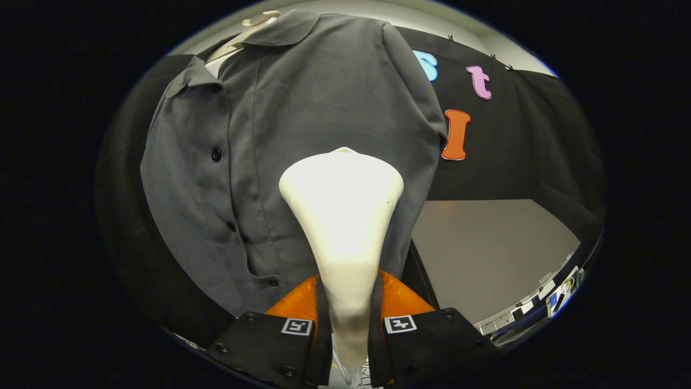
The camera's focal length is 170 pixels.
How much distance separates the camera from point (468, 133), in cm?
77.8
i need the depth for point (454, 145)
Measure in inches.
32.4
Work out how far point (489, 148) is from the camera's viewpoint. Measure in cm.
80.3
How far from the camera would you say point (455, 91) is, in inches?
25.9
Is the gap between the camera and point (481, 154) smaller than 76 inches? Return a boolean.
true
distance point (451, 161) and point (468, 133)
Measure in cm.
23.7
